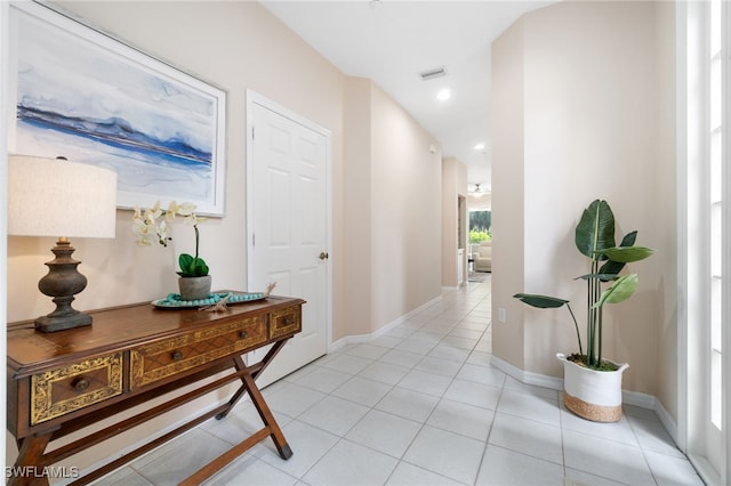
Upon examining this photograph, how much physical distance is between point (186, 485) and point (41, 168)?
1329mm

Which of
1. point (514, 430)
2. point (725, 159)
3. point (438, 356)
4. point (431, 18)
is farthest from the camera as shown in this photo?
point (438, 356)

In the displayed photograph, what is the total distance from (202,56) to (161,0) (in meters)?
0.30

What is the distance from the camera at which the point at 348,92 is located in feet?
11.0

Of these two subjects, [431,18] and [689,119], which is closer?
[689,119]

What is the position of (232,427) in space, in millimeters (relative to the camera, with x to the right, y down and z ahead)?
(-822, 1140, 1850)

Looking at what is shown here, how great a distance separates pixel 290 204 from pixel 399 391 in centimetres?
176

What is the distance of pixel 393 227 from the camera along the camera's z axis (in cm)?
389

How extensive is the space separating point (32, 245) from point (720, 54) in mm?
3185

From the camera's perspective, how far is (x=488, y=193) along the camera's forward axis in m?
11.3

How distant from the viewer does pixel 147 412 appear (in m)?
1.30

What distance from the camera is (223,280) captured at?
2049mm

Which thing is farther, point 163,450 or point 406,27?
point 406,27

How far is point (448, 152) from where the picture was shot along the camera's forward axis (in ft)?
20.4

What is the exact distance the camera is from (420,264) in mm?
4734

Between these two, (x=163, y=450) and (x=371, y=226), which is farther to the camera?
(x=371, y=226)

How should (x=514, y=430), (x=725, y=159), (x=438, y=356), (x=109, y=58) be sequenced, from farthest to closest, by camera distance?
(x=438, y=356)
(x=514, y=430)
(x=109, y=58)
(x=725, y=159)

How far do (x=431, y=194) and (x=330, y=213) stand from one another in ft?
8.62

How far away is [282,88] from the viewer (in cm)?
251

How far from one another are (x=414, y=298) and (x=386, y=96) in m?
2.82

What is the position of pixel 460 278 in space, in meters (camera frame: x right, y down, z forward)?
(2.29, 0.86, 7.20)

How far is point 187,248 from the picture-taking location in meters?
1.85

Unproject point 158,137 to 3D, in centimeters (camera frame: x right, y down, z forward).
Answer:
(-116, -59, 168)
